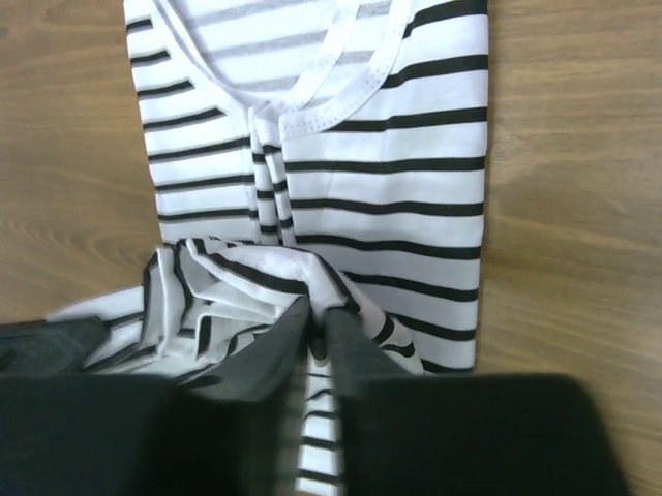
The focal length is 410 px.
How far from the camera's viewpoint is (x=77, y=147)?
0.993 ft

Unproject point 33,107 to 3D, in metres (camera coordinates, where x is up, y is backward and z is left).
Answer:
(0.114, -0.321, 0.238)

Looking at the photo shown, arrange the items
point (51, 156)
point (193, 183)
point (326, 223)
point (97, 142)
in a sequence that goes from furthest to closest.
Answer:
point (51, 156)
point (97, 142)
point (193, 183)
point (326, 223)

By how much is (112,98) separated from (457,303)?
0.824ft

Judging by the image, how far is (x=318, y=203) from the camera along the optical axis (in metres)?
0.199

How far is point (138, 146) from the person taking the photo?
0.871ft

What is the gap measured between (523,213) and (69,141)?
12.52 inches

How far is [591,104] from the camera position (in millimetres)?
137

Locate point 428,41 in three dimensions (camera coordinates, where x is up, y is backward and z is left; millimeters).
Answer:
(80, -154, -36)

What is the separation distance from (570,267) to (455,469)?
0.148 meters

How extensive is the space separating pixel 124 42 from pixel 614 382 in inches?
12.19

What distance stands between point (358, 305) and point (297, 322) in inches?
1.18

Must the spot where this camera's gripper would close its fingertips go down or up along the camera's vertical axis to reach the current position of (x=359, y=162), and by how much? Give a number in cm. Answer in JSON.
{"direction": "up", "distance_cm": 5.9}

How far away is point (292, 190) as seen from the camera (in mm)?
204

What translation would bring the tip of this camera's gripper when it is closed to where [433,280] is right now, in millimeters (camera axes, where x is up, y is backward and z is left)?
(6, -29, -49)

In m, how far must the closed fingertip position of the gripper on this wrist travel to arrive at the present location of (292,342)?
0.050

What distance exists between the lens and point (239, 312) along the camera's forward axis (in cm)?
17.0

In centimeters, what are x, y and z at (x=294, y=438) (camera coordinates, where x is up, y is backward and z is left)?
(-5.0, -10.8, 1.0)

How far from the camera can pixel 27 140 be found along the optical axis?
0.338m

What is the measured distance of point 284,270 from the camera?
15.4 centimetres

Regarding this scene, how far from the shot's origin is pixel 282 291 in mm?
149

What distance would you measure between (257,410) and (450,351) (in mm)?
140

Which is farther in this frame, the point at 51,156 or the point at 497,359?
the point at 51,156

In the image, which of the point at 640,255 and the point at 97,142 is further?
the point at 97,142

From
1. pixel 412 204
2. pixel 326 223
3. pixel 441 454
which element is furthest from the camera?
pixel 326 223

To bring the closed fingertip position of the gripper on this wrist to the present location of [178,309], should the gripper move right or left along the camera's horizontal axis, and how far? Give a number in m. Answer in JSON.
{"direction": "left", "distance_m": 0.061}

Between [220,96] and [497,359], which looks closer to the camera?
[497,359]
